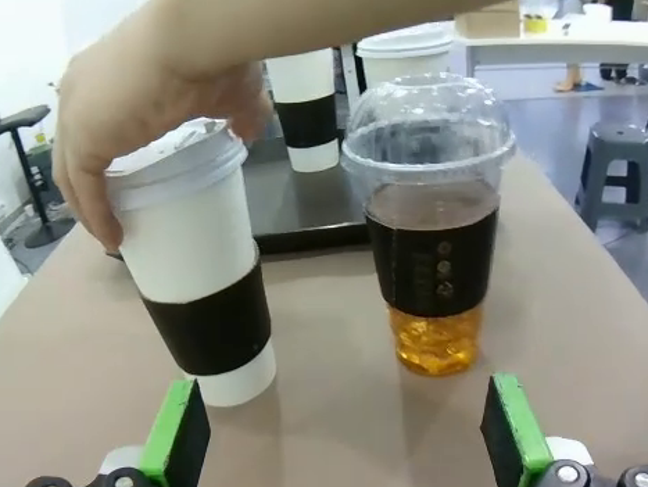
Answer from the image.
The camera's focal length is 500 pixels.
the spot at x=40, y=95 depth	308 cm
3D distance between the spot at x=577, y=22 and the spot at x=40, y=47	333 cm
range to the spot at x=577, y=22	163 cm
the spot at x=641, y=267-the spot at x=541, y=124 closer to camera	the spot at x=641, y=267
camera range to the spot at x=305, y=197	57 cm
